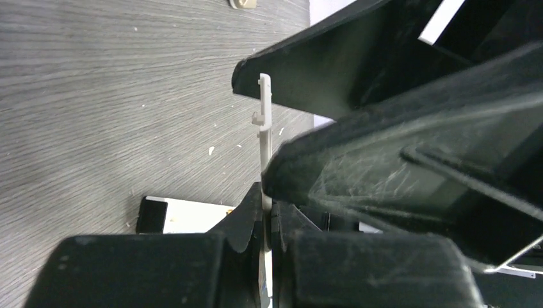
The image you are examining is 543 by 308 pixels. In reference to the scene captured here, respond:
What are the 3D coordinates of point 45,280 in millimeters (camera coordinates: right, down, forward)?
(-25, 14, 31)

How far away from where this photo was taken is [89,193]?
165mm

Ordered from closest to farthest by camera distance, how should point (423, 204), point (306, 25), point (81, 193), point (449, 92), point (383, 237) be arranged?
point (383, 237) → point (449, 92) → point (423, 204) → point (81, 193) → point (306, 25)

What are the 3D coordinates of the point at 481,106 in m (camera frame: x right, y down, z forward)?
(0.047, -0.011, 0.061)

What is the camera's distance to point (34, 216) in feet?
0.453

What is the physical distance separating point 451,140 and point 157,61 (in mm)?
208

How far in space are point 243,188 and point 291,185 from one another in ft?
0.985

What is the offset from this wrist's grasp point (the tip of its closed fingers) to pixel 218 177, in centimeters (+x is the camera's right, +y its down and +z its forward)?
(-5.5, 0.6, 15.4)

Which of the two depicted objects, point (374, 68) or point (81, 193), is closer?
point (374, 68)

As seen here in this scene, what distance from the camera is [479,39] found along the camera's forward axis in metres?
0.108

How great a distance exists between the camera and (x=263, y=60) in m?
0.112

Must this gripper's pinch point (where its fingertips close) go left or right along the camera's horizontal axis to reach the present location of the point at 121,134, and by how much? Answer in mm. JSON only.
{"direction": "left", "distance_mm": 98}

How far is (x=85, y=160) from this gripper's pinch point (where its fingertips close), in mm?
109

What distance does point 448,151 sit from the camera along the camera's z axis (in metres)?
0.074

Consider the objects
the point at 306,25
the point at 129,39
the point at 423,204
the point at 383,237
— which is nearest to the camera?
the point at 383,237

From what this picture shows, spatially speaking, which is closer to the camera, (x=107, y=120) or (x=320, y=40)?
(x=320, y=40)

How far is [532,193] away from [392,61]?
0.075m

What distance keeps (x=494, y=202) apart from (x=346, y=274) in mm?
83

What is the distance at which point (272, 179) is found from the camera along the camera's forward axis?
69 millimetres

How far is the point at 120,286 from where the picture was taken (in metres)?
0.030

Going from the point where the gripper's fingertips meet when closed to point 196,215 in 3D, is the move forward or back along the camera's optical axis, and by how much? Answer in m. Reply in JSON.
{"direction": "forward", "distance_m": 0.079}

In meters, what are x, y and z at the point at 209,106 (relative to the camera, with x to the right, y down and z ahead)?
(-0.064, -0.049, 0.283)

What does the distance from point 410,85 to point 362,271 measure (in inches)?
4.89

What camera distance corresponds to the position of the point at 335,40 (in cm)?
11.4

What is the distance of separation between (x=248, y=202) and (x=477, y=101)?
0.268 feet

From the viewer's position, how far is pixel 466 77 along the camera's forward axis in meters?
0.066

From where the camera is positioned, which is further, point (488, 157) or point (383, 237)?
point (488, 157)
